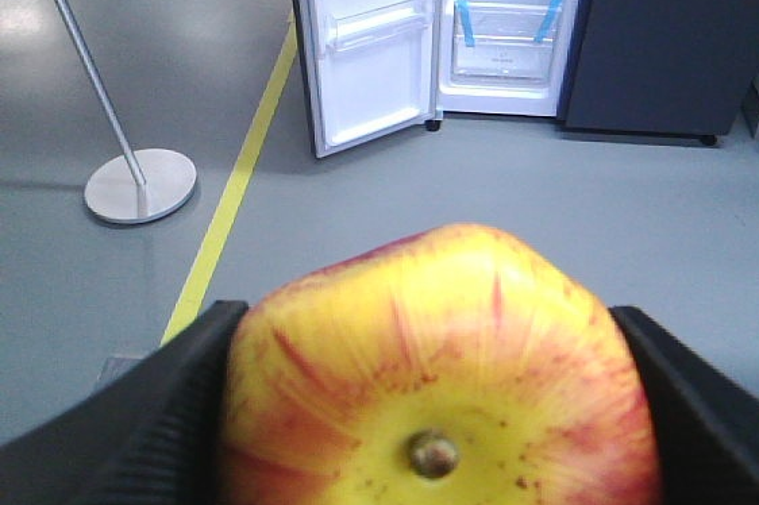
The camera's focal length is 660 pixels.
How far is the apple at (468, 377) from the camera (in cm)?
10.0
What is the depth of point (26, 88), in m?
2.09
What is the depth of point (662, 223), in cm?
170.5
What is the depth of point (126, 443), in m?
0.07
